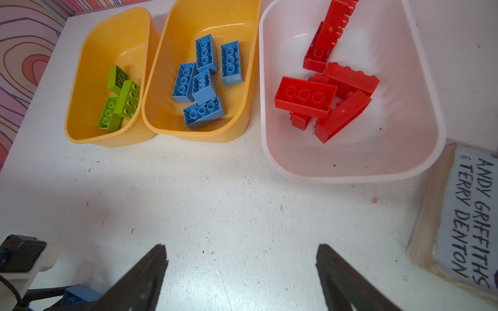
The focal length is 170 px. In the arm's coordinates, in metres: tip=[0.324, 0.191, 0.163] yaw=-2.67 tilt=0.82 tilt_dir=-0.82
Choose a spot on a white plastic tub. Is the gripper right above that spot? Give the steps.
White plastic tub: pixel (369, 153)
Where the gripper would land: (270, 229)
Error right in the image ≈ 0.130 m
Error up in the image ≈ 0.086 m
Image right, in the arm's axes = (cos(yaw), sin(yaw)) = (cos(-2.67), sin(-2.67)) = (-0.891, -0.454)
Image up, in the arm's axes = (-sin(yaw), cos(yaw)) = (0.454, -0.891)
Move = error right × image right + error up × image up = 0.130 × (-0.891, -0.454) + 0.086 × (0.454, -0.891) = (-0.077, -0.136) m
Target = tip + move = (0.324, 0.191) + (-0.077, -0.136) = (0.247, 0.055) m
Distance to move = √((-0.077)² + (-0.136)²) = 0.156 m
Lined up (within 0.02 m)? 0.156 ≥ 0.02, so no
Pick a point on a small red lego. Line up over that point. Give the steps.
Small red lego: pixel (305, 97)
Where the gripper would land: (270, 229)
Error right in the image ≈ 0.057 m
Error up in the image ≈ 0.144 m
Image right, in the arm's axes = (cos(yaw), sin(yaw)) = (cos(-2.67), sin(-2.67)) = (-0.891, -0.454)
Image up, in the arm's axes = (-sin(yaw), cos(yaw)) = (0.454, -0.891)
Move = error right × image right + error up × image up = 0.057 × (-0.891, -0.454) + 0.144 × (0.454, -0.891) = (0.015, -0.154) m
Target = tip + move = (0.324, 0.191) + (0.015, -0.154) = (0.339, 0.037) m
Distance to move = √(0.015² + (-0.154)²) = 0.155 m
Already lined up (within 0.02 m)? 0.155 ≥ 0.02, so no
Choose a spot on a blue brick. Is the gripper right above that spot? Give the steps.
Blue brick: pixel (199, 113)
Where the gripper would land: (270, 229)
Error right in the image ≈ -0.098 m
Error up in the image ≈ 0.161 m
Image right, in the arm's axes = (cos(yaw), sin(yaw)) = (cos(-2.67), sin(-2.67)) = (-0.891, -0.454)
Image up, in the arm's axes = (-sin(yaw), cos(yaw)) = (0.454, -0.891)
Move = error right × image right + error up × image up = -0.098 × (-0.891, -0.454) + 0.161 × (0.454, -0.891) = (0.160, -0.099) m
Target = tip + move = (0.324, 0.191) + (0.160, -0.099) = (0.484, 0.092) m
Distance to move = √(0.160² + (-0.099)²) = 0.188 m
Lined up (within 0.02 m)? 0.188 ≥ 0.02, so no
